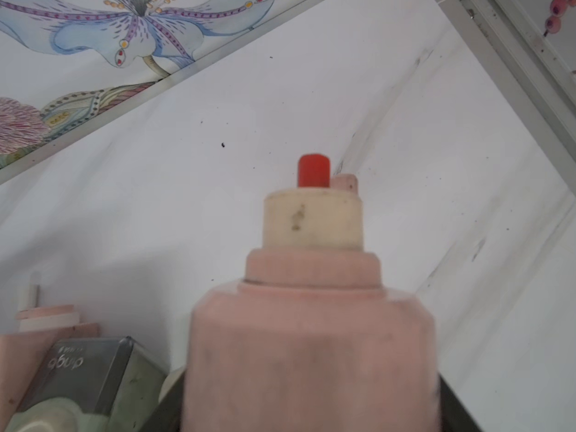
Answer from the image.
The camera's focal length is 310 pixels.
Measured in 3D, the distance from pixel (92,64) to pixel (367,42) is 23.1 cm.
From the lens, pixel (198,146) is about 26.1 cm away.
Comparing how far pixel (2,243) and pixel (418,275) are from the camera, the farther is pixel (2,243).
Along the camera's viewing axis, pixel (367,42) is 24.6 cm out.
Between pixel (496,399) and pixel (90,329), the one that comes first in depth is pixel (496,399).
